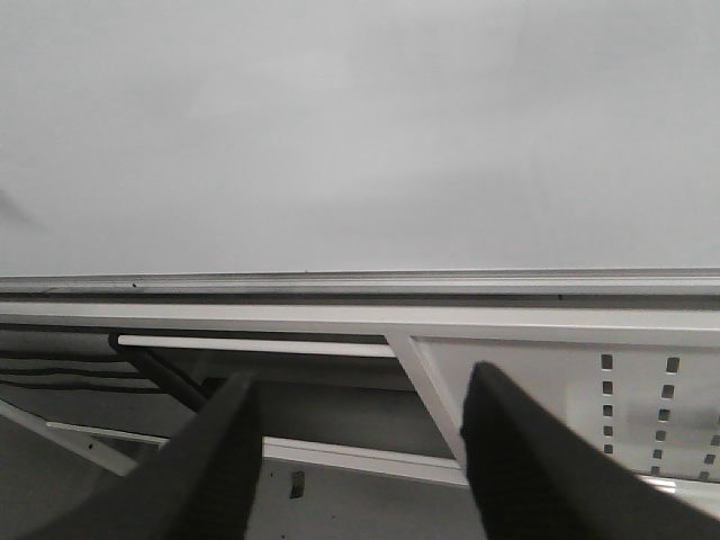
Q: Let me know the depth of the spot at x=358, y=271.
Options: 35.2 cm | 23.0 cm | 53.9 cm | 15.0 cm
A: 35.2 cm
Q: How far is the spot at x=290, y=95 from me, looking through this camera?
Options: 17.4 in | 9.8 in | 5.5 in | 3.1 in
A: 9.8 in
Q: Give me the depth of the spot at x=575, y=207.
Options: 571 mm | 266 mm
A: 266 mm
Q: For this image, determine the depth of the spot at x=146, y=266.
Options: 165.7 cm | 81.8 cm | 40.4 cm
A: 40.4 cm
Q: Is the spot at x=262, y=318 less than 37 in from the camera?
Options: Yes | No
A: Yes
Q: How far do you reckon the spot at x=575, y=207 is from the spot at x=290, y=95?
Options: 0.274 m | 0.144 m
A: 0.144 m
